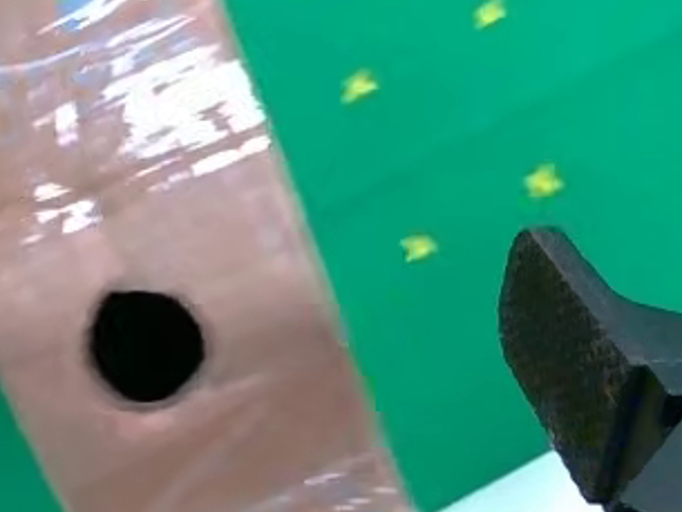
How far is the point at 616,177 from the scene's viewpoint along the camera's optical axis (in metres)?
0.45

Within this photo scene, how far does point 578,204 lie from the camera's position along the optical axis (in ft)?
1.46

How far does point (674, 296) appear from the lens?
1.572ft

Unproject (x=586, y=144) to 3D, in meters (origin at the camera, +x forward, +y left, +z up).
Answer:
(0.440, -0.101, 0.048)

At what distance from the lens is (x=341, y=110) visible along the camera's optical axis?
15.40 inches

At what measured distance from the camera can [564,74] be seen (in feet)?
1.40

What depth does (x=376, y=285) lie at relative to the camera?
16.54 inches

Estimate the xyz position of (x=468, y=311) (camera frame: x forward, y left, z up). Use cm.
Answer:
(44.2, -5.2, -2.4)

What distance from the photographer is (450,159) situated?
16.40 inches

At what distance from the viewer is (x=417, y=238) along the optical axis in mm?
421

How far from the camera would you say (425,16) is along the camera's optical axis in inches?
15.51

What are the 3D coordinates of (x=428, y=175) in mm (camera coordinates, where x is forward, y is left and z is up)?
(414, -34, 34)
